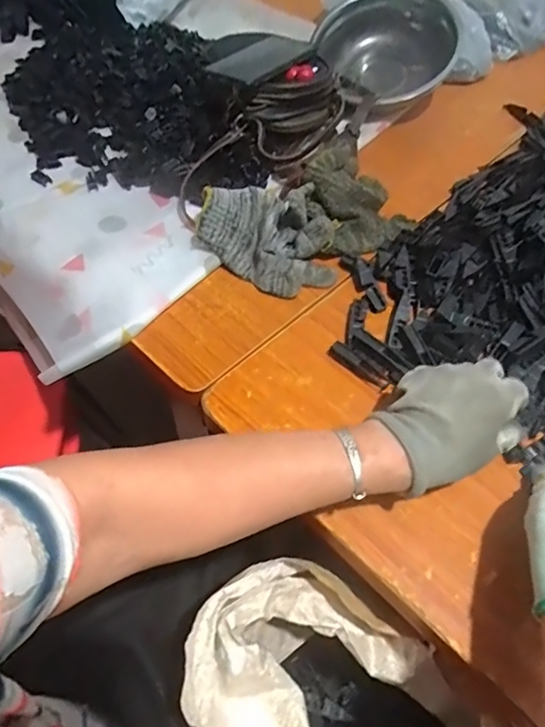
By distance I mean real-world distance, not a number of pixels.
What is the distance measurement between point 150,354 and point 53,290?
0.146 m

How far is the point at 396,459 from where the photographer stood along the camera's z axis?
377 mm

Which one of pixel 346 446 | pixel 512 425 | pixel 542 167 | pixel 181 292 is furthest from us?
pixel 542 167

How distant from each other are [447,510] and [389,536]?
0.182 ft

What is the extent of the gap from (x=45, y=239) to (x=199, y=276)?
0.599 feet

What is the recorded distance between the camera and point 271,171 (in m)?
0.665

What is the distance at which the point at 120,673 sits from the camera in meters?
0.460

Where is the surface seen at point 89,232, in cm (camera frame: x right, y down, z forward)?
(-20.5, -14.7, 59.2)

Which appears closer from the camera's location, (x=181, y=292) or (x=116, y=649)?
(x=116, y=649)

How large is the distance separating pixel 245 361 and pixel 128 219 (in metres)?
0.243

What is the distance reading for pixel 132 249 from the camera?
1.906ft

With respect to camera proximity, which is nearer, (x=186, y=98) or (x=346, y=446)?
(x=346, y=446)

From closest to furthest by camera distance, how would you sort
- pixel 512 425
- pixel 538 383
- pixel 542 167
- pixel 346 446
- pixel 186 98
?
pixel 346 446 → pixel 512 425 → pixel 538 383 → pixel 542 167 → pixel 186 98

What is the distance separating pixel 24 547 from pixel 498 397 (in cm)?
33.5

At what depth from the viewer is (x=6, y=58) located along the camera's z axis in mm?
809

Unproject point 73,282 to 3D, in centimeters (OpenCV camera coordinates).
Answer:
(-20.9, -8.5, 55.4)

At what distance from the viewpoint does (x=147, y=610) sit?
1.596ft

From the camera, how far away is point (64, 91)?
72.3 centimetres

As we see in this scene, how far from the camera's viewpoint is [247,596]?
450 millimetres

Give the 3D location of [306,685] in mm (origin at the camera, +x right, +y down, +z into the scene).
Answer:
(38, 356, 584)

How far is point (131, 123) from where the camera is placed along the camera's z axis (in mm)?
705

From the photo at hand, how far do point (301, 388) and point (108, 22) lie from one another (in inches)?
26.39

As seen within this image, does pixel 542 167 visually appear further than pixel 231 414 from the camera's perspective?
Yes
